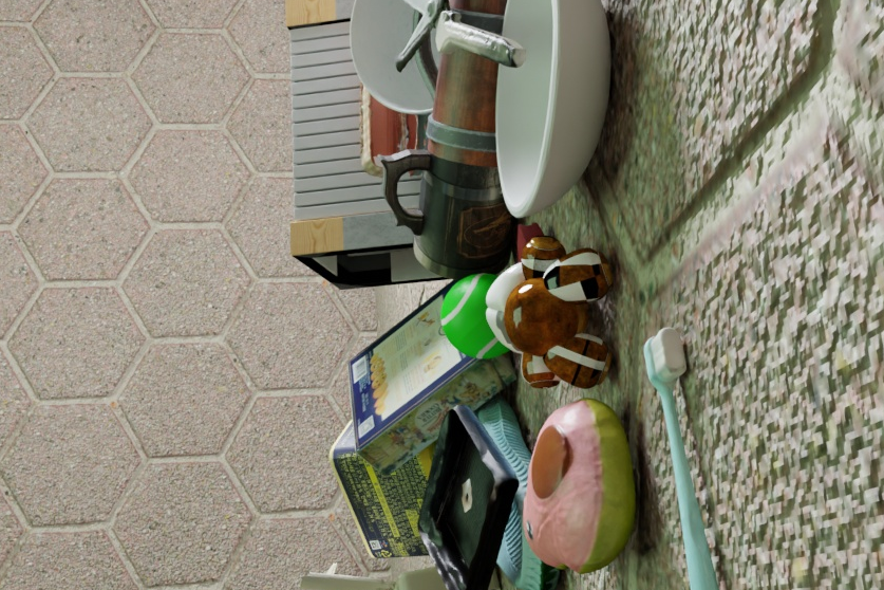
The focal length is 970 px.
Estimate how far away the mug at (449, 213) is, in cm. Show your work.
Endpoints: (394, 216), (512, 216)
True span ≈ 9.2 cm
Span in pixels = 512 - 394 = 118 px
Distance = focal length * true span / span in pixels = 970 * 9.2 / 118 = 75.6 cm
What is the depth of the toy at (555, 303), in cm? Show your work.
Endpoints: (548, 235), (548, 387)
True span ≈ 8.8 cm
Span in pixels = 387 - 235 = 152 px
Distance = focal length * true span / span in pixels = 970 * 8.8 / 152 = 56.2 cm
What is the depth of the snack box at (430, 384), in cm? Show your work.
Endpoints: (367, 461), (507, 353)
True span ≈ 15.4 cm
Span in pixels = sqrt((507 - 367)^2 + (461 - 353)^2) = 177 px
Distance = focal length * true span / span in pixels = 970 * 15.4 / 177 = 84.4 cm
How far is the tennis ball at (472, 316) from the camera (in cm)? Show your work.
Endpoints: (466, 276), (481, 359)
True span ≈ 6.4 cm
Span in pixels = sqrt((481 - 466)^2 + (359 - 276)^2) = 84 px
Distance = focal length * true span / span in pixels = 970 * 6.4 / 84 = 73.9 cm
